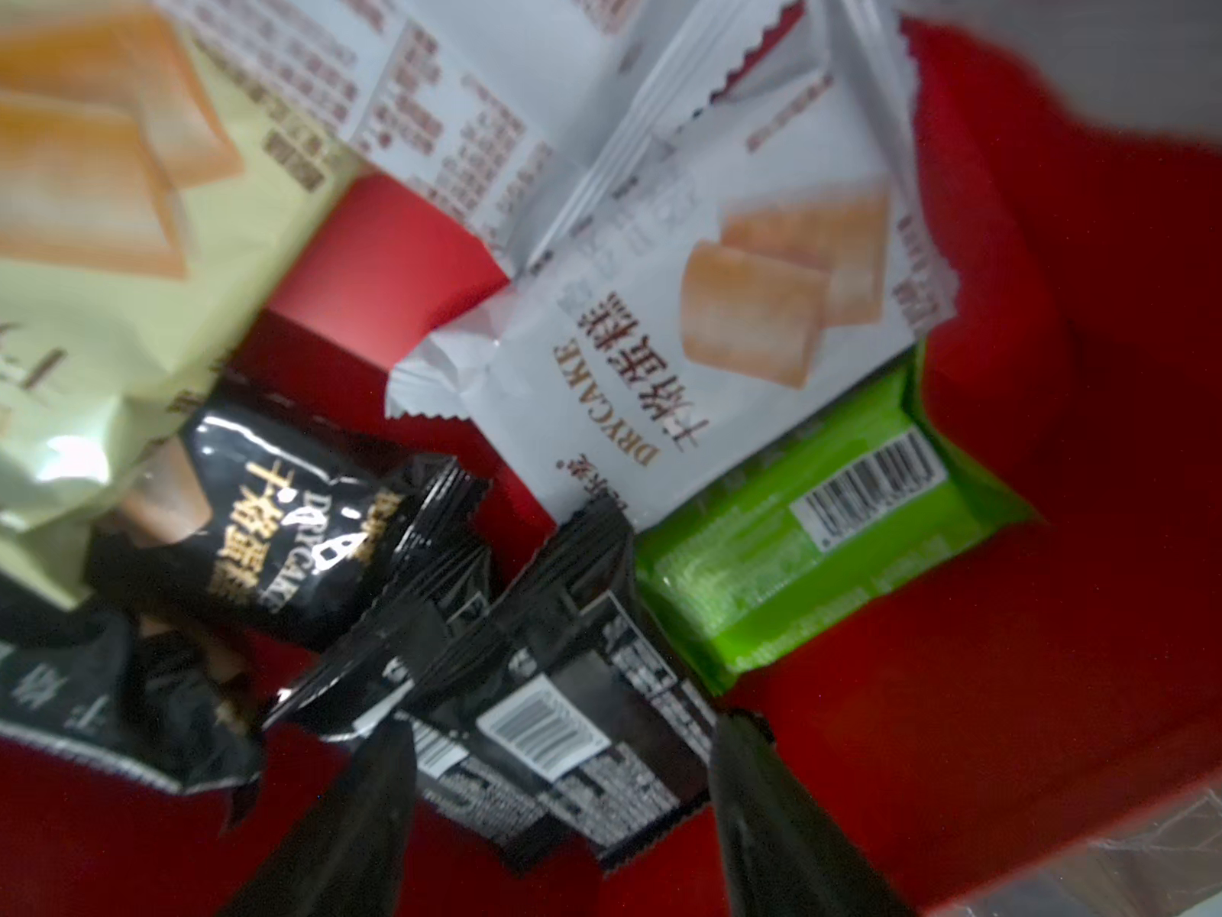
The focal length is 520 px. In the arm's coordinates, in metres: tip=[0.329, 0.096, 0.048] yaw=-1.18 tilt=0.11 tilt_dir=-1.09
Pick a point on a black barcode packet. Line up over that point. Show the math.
Black barcode packet: at (555, 753)
Going straight down, the gripper lands at: (561, 724)
Gap right in the picture ≈ -0.001 m
Gap up in the picture ≈ -0.007 m
Picture right, in the arm's axes = (cos(yaw), sin(yaw)) = (cos(-1.18), sin(-1.18)) = (0.381, -0.925)
Picture up, in the arm's axes = (-sin(yaw), cos(yaw)) = (0.925, 0.381)
Move = gap right × picture right + gap up × picture up = -0.001 × (0.381, -0.925) + (-0.007) × (0.925, 0.381) = (-0.007, -0.002) m
Goal = tip + move = (0.329, 0.096) + (-0.007, -0.002) = (0.322, 0.094) m
Distance to move = √((-0.007)² + (-0.002)²) = 0.007 m
Lined up already (within 0.02 m)? 0.007 < 0.02, so yes
